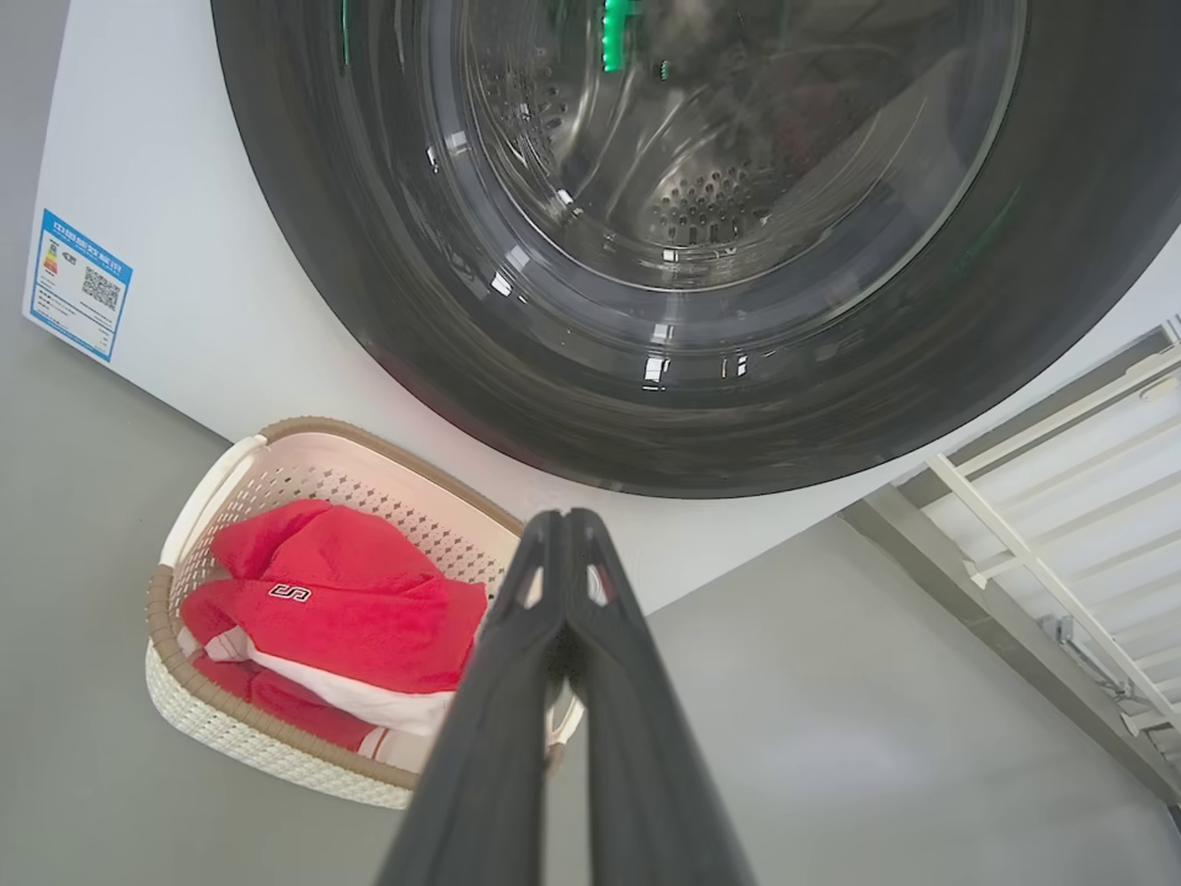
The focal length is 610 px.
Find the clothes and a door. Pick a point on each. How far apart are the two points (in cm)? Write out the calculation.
Clothes: at (343, 604), depth ≈ 38.4 cm
Door: at (367, 284), depth ≈ 35.4 cm
Gap in the image plane ≈ 19.8 cm
Depth gap = 38.4 - 35.4 = 3.0 cm
Distance = √(gap in the image plane² + depth gap²) = √(19.8² + 3.0²) = 20.0 cm
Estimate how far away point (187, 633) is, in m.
0.384
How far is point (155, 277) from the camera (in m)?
0.419
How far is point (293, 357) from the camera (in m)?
0.444
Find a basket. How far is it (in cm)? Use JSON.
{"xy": [199, 703], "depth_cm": 29.2}
